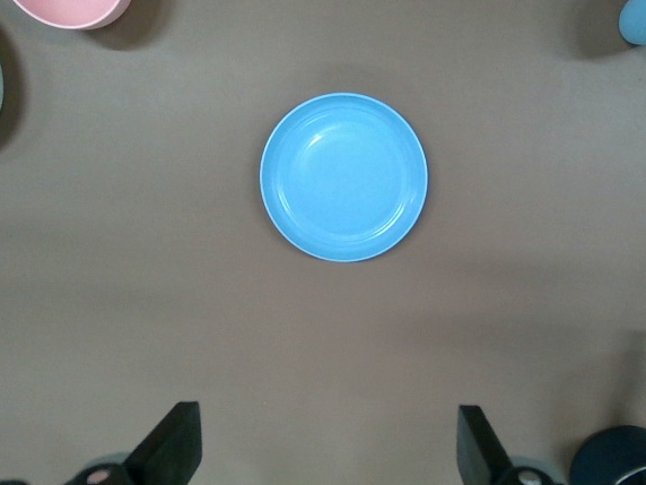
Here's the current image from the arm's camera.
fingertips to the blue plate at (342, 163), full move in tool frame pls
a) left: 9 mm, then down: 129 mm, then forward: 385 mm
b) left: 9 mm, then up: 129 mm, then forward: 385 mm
b
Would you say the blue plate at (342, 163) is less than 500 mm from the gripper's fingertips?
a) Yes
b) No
a
